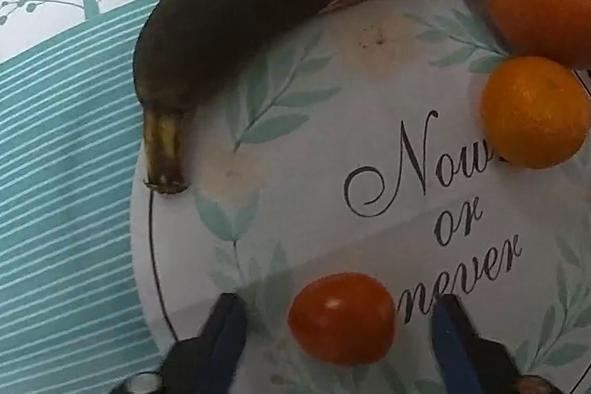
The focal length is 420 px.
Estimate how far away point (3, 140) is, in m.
0.119
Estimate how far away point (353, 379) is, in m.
0.129
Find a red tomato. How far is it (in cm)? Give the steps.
Pixel: (340, 319)
Edge pixels: (287, 319), (394, 319)
Size in the image = 394 - 287 = 107 px
True size ≈ 3.0 cm
Distance = focal length * true size / size in the image = 420 * 3.0 / 107 = 11.8 cm
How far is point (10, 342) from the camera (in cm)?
11.1
